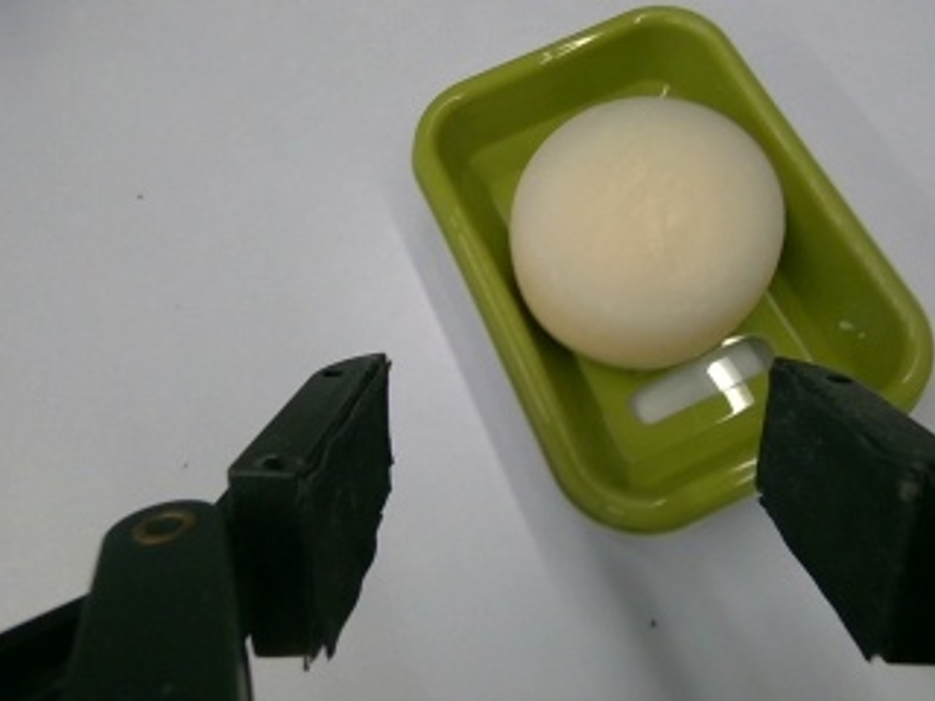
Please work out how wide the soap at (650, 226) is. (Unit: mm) 66 millimetres
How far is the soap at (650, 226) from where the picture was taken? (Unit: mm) 146 millimetres
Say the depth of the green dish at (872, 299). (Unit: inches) 6.2 inches
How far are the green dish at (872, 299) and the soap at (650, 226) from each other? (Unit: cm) 6.1 centimetres
